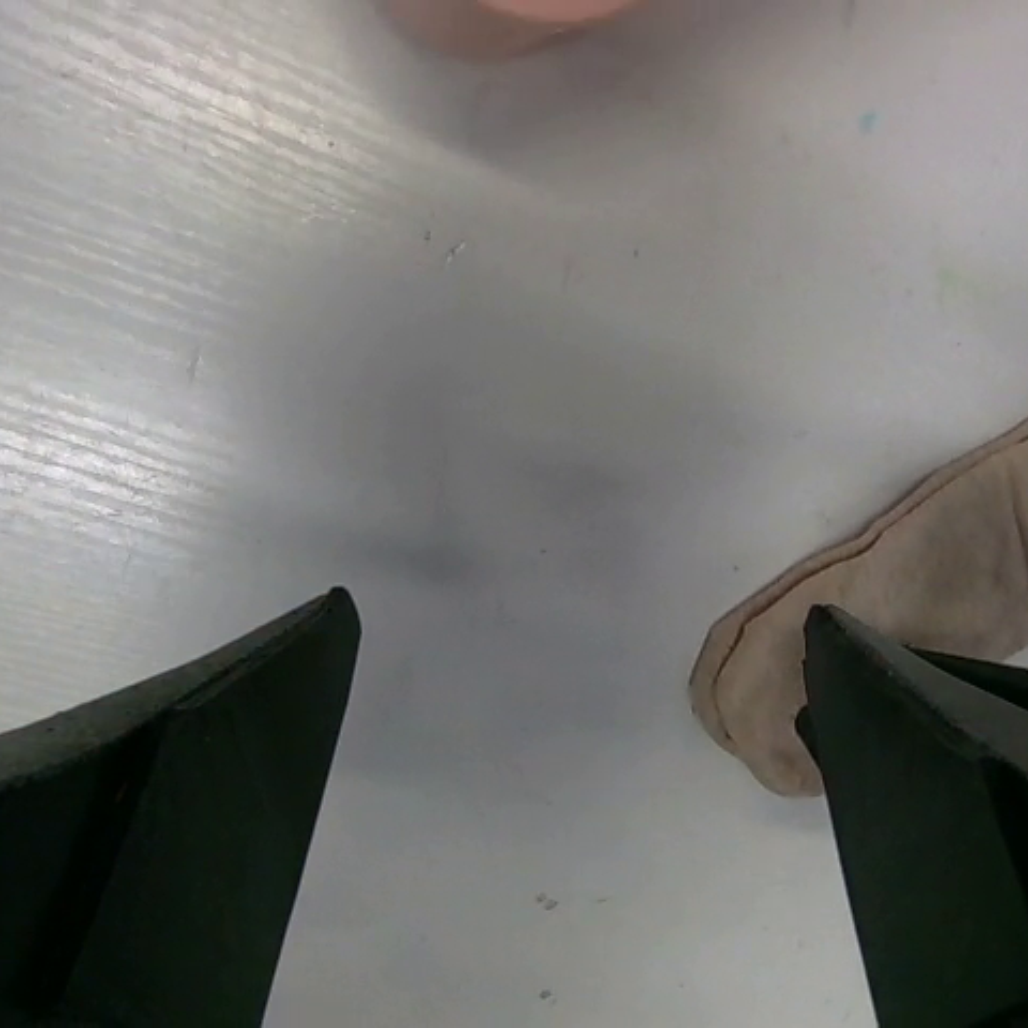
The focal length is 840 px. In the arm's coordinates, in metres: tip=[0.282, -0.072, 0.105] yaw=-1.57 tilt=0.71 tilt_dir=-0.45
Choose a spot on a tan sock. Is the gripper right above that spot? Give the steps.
Tan sock: at (979, 568)
Where the gripper would land: (472, 497)
Error right in the image ≈ 0.183 m
Error up in the image ≈ -0.038 m
Image right, in the arm's axes = (cos(yaw), sin(yaw)) = (cos(-1.57), sin(-1.57)) = (0.001, -1.000)
Image up, in the arm's axes = (-sin(yaw), cos(yaw)) = (1.000, 0.001)
Move = error right × image right + error up × image up = 0.183 × (0.001, -1.000) + (-0.038) × (1.000, 0.001) = (-0.038, -0.183) m
Target = tip + move = (0.282, -0.072) + (-0.038, -0.183) = (0.244, -0.255) m
Length of the move = √((-0.038)² + (-0.183)²) = 0.187 m
Lined up (within 0.02 m)? 0.187 ≥ 0.02, so no
